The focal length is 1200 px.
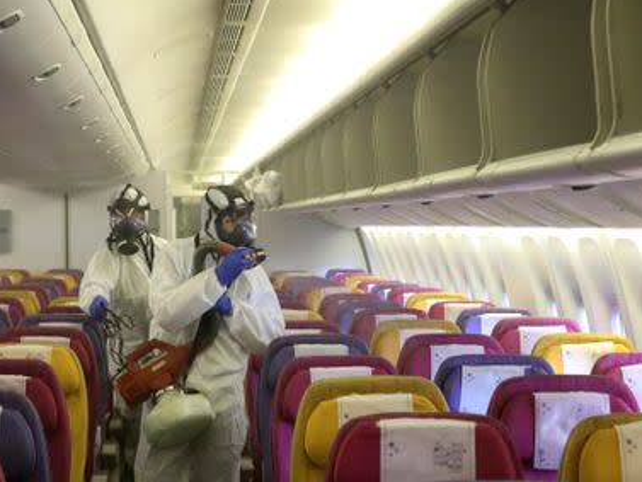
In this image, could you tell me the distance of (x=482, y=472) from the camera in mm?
3234

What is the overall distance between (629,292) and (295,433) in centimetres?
556

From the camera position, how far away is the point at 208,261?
6219 mm

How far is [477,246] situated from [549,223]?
4.47m

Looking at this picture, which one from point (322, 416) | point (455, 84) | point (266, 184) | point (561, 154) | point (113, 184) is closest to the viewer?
point (322, 416)

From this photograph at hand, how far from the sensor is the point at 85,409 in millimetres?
6015

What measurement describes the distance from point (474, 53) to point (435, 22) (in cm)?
93

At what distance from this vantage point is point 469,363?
204 inches

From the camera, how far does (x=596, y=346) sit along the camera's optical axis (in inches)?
259

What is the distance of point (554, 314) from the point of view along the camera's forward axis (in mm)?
11575

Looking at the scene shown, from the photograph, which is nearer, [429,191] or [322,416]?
[322,416]

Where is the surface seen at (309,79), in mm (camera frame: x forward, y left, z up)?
(12142, 127, 1615)

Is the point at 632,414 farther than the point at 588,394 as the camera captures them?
No

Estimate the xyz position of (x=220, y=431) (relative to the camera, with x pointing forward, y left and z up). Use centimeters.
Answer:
(597, 50, -96)

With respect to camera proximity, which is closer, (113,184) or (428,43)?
(428,43)

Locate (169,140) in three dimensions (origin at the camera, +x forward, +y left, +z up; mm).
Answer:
(19112, 2421, 1604)

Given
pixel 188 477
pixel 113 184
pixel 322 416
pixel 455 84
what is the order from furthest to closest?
1. pixel 113 184
2. pixel 455 84
3. pixel 188 477
4. pixel 322 416

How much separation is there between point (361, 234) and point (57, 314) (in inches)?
456

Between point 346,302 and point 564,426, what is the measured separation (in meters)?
6.24

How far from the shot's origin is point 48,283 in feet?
46.0

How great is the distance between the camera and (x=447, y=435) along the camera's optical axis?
323 centimetres

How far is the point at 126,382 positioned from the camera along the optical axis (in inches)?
238

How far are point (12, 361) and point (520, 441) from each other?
6.62ft
